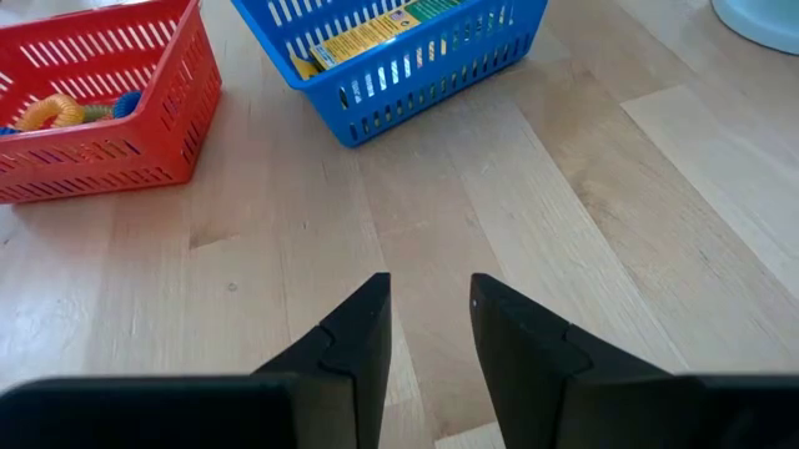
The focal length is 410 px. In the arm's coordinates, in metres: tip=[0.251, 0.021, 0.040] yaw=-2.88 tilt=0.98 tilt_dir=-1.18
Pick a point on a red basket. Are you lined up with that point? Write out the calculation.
Red basket: at (93, 55)
Going straight down, the gripper lands at: (453, 355)
Offset right in the image ≈ -0.216 m
Offset up in the image ≈ 0.191 m
Image right, in the arm's axes = (cos(yaw), sin(yaw)) = (cos(-2.88), sin(-2.88)) = (-0.966, -0.259)
Image up, in the arm's axes = (-sin(yaw), cos(yaw)) = (0.259, -0.966)
Move = offset right · image right + offset up · image up = -0.216 · (-0.966, -0.259) + 0.191 · (0.259, -0.966) = (0.258, -0.129) m
Target = tip + move = (0.251, 0.021) + (0.258, -0.129) = (0.509, -0.108) m
Length of the move = √(0.258² + (-0.129)²) = 0.288 m
Lined up (within 0.02 m)? 0.288 ≥ 0.02, so no
